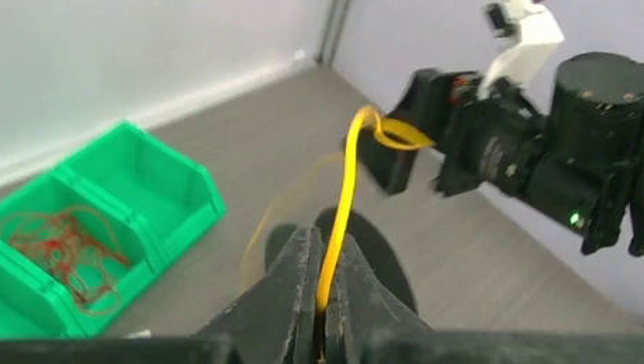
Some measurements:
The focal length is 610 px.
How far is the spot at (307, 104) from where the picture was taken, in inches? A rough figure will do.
42 in
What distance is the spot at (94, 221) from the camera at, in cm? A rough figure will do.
74 cm
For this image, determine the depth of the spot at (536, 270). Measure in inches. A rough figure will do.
36 in
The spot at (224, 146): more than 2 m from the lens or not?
no
